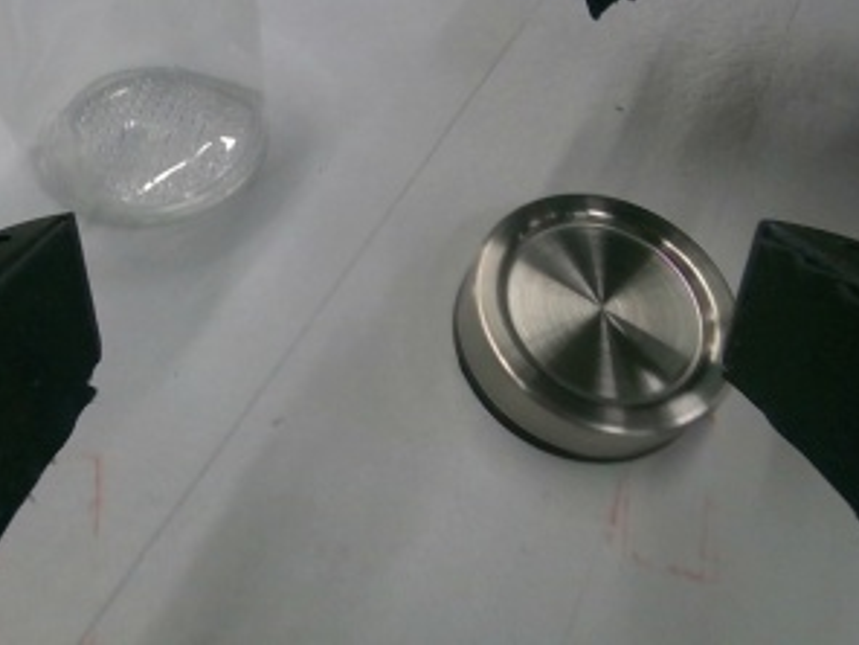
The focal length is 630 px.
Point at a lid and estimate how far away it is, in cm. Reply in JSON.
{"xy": [590, 323], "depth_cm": 16.0}
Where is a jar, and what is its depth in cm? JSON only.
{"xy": [120, 79], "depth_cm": 21.4}
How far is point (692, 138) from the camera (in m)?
0.223
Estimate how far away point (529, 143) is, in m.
0.214
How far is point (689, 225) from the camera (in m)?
0.202
